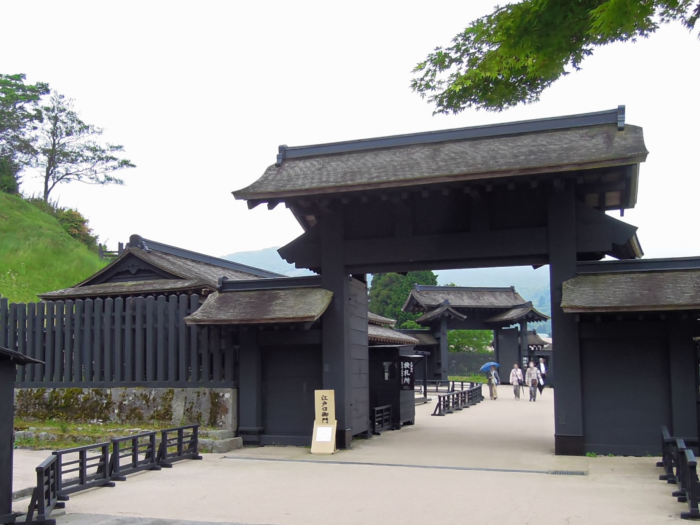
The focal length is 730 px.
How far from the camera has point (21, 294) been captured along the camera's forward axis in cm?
3984

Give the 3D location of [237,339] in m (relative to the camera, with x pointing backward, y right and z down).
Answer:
(-17.54, -2.69, 1.83)

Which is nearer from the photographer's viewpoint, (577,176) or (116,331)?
(577,176)

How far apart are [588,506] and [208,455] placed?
8.38 meters

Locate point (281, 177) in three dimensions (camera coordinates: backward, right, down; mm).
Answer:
(-17522, -1627, -2043)

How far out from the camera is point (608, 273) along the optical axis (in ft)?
50.1

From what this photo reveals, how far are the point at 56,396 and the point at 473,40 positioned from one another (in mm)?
15385

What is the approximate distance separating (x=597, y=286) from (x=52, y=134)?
58111 mm

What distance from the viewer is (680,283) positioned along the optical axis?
1437cm

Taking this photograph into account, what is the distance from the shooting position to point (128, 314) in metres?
18.2

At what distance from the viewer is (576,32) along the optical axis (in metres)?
6.29

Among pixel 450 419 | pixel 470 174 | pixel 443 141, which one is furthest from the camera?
pixel 450 419

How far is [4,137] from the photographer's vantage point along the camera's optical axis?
62.1m

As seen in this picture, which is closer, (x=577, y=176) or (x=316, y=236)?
(x=577, y=176)

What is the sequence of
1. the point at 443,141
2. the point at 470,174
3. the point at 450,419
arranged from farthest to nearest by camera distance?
the point at 450,419 > the point at 443,141 > the point at 470,174

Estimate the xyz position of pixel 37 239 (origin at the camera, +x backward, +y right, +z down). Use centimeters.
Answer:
(-4896, -2086, -157)

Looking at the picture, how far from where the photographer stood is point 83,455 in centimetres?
1140

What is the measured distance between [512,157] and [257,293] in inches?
267

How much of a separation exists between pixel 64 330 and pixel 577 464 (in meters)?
12.8

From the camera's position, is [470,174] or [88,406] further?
[88,406]

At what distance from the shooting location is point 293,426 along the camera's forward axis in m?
17.2

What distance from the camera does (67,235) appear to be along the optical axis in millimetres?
53700

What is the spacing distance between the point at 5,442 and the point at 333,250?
928cm
